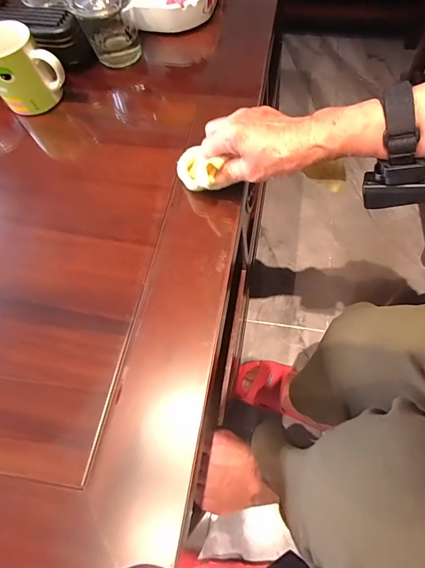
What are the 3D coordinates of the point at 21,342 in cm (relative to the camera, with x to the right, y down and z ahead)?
(-18.2, 5.1, 38.5)

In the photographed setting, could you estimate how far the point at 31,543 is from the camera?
32.6 centimetres

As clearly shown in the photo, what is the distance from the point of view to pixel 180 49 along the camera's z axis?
0.55 m

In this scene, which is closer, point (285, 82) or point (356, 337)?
point (356, 337)

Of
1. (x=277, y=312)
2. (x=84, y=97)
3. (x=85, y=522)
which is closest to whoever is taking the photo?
(x=85, y=522)

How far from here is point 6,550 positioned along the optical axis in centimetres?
32.7

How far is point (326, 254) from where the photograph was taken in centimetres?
90.6

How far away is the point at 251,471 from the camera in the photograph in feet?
1.70

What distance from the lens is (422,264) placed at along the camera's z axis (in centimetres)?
86.4

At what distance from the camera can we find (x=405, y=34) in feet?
3.81

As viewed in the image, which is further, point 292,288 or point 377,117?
point 292,288

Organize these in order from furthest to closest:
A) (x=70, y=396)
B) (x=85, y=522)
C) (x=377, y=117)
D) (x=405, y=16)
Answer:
(x=405, y=16) → (x=70, y=396) → (x=85, y=522) → (x=377, y=117)

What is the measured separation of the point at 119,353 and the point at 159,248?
11.1 centimetres

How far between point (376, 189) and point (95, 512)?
346mm

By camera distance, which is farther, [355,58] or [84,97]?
[355,58]

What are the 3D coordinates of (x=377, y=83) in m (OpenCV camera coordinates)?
(0.591, -0.718, 1.122)

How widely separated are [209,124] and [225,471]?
0.43 meters

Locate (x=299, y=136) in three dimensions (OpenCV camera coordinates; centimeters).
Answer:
(7.6, -12.9, 28.8)

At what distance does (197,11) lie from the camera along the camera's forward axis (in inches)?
19.61

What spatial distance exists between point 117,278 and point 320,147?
24.5 cm

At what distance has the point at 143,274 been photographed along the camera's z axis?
1.280 feet

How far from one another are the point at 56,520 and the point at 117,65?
0.54 meters

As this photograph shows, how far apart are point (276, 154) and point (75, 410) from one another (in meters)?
0.29
